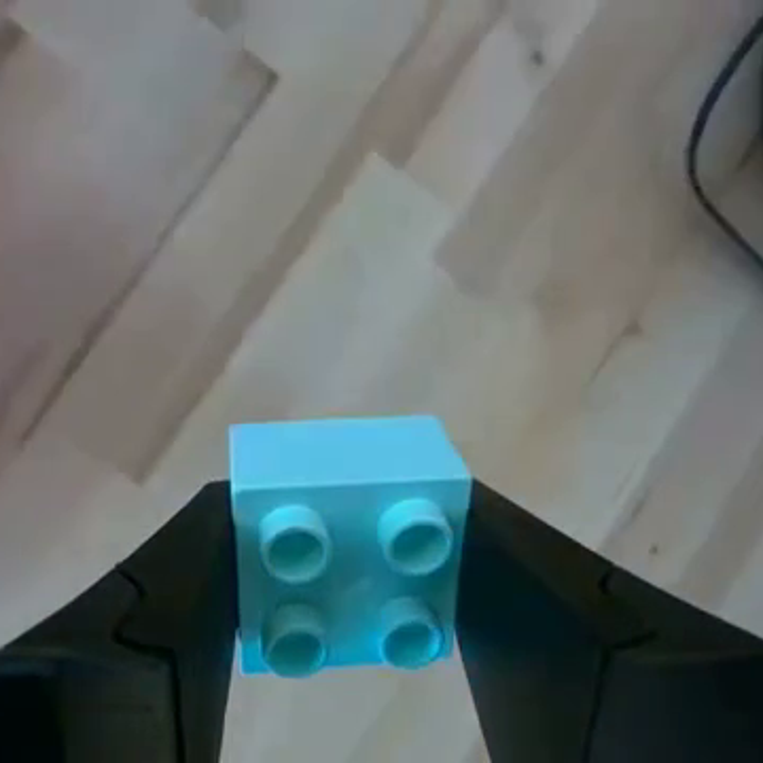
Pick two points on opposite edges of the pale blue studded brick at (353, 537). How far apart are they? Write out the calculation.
Actual span ≈ 3.5 cm
Edge pixels: (348, 421), (359, 665)
Span in pixels = √((359 − 348)² + (665 − 421)²) = 244 px
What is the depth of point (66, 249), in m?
0.244
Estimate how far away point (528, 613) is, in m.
0.073
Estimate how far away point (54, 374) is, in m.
0.246
